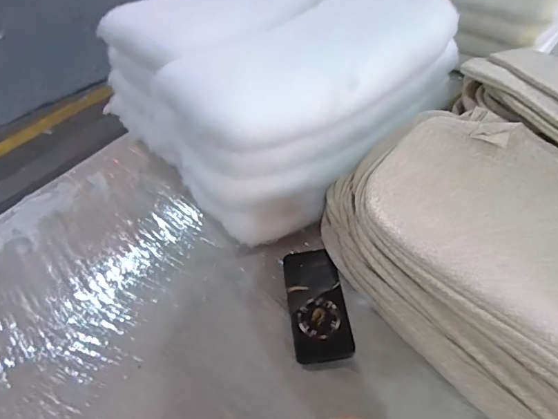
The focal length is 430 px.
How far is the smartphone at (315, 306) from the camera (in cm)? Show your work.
Opposite edges: (310, 251), (326, 362)
Physical size across the line of sight ≈ 16.3 cm
Apparent size = sqrt((326 - 310)^2 + (362 - 251)^2) = 112 px
Distance from the camera = focal length * physical size / apparent size = 430 * 16.3 / 112 = 62.6 cm
